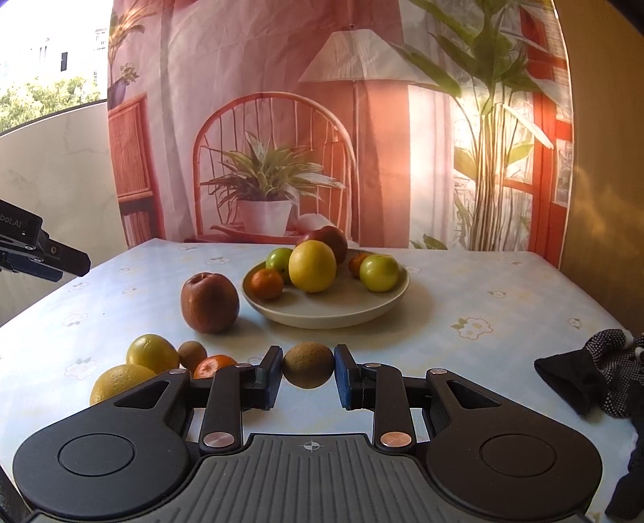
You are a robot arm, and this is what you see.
If you set aside whichever of the small brown kiwi at pixel (x=307, y=365) and the yellow lemon at pixel (x=312, y=262) is farther from the camera, is the small brown kiwi at pixel (x=307, y=365) what remains? yes
Suppose a light puff of air blows the red apple at pixel (x=209, y=297) slightly toward the camera's right. Do the red apple at pixel (x=209, y=297) and the small brown kiwi at pixel (x=307, y=365) end up closer together or further apart? closer together
Is pulling the red apple at pixel (x=209, y=297) to the left in the photo a way to move it away from the yellow lemon at pixel (x=312, y=262)? yes
